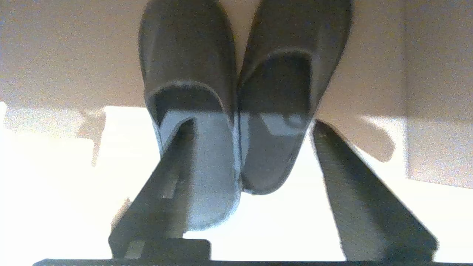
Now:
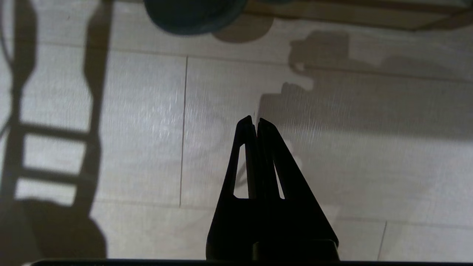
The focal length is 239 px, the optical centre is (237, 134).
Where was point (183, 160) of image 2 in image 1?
out of view
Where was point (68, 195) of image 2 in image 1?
out of view
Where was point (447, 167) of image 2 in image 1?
out of view
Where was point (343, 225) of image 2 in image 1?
out of view
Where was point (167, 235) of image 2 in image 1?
out of view
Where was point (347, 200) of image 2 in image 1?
out of view
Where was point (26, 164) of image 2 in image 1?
out of view
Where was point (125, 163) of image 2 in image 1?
out of view
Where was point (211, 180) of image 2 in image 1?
out of view
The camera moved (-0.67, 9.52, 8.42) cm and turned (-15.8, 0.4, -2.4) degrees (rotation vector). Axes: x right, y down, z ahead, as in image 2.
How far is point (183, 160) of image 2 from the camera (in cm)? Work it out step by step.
In image 1: out of view, so can't triangulate
Estimated depth ≈ 30.7 cm
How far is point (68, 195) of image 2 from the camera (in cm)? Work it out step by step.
In image 1: out of view, so can't triangulate
Estimated depth ≈ 31.5 cm
